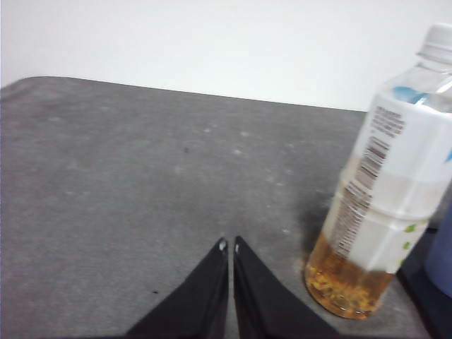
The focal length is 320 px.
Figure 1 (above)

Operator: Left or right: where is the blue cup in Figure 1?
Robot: right
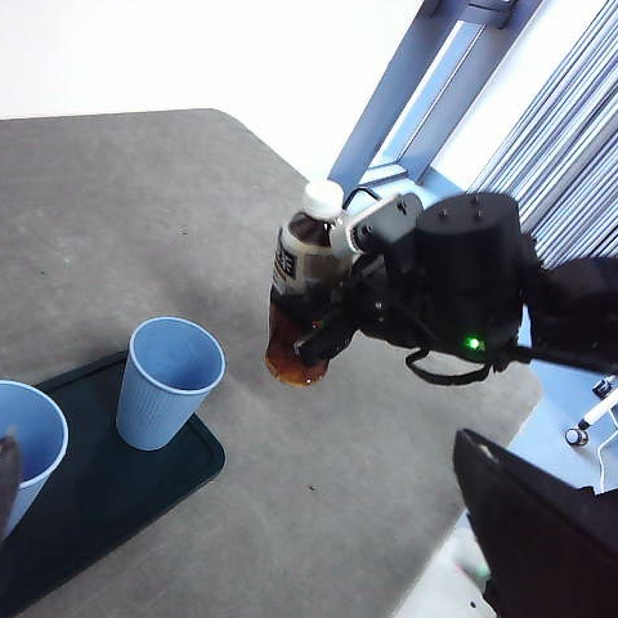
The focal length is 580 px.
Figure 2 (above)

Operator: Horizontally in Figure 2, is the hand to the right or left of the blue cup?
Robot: right
